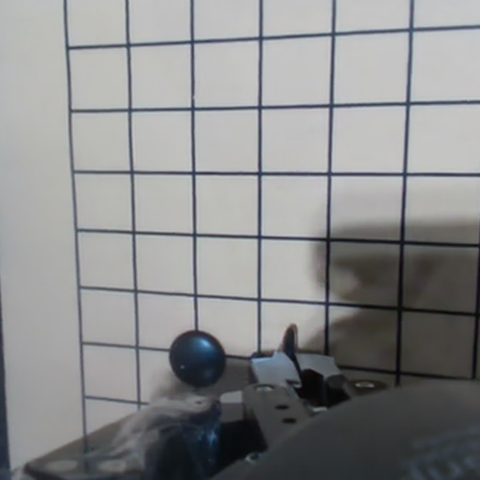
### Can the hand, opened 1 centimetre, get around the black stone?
no

